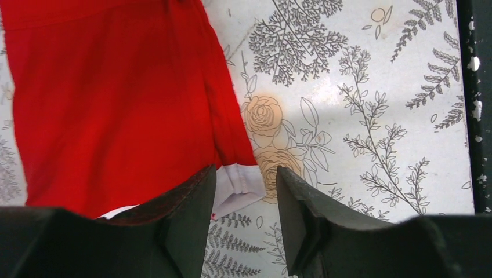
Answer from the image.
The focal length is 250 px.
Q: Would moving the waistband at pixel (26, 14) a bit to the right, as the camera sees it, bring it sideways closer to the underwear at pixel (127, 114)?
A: Yes.
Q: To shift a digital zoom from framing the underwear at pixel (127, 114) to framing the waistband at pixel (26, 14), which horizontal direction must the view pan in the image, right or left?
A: Left.
